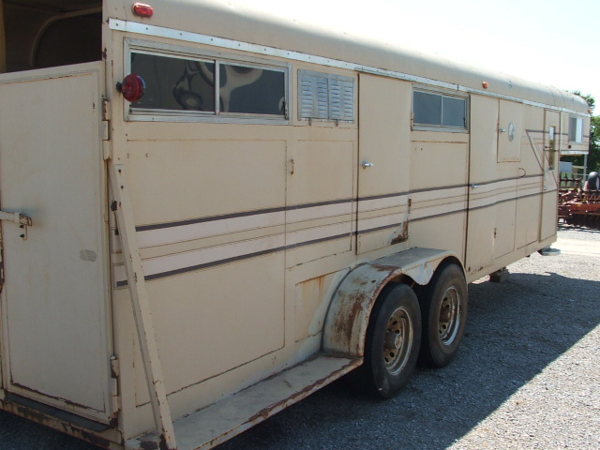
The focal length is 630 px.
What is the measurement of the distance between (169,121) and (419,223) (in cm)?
288

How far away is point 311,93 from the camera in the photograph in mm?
4066

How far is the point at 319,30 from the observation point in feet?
13.6

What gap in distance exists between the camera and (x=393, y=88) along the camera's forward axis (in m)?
4.89

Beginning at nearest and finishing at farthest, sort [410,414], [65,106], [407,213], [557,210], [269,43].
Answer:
[65,106] → [269,43] → [410,414] → [407,213] → [557,210]

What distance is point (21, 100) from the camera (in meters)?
3.26

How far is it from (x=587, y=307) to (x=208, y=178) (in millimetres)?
5847

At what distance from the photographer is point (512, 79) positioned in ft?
23.1

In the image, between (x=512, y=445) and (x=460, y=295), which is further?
(x=460, y=295)

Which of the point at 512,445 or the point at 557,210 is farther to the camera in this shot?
the point at 557,210

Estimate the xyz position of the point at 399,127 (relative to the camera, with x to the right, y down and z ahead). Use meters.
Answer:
(0.79, -0.77, 5.00)

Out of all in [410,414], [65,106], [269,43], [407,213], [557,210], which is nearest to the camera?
[65,106]

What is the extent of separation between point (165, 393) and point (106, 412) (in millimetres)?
301

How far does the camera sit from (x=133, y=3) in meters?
2.91

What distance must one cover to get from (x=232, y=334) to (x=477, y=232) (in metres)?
3.67

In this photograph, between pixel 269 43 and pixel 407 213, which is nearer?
pixel 269 43

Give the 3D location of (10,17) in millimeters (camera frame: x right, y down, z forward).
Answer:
(-1811, -1295, 3959)

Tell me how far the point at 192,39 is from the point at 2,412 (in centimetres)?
279

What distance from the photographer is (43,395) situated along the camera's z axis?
11.1ft

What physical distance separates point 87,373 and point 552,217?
7.09 meters

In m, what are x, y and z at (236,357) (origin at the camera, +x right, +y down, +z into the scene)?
(-0.36, 0.75, 3.60)

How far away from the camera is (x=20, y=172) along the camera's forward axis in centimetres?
332

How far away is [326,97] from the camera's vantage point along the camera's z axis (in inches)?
165
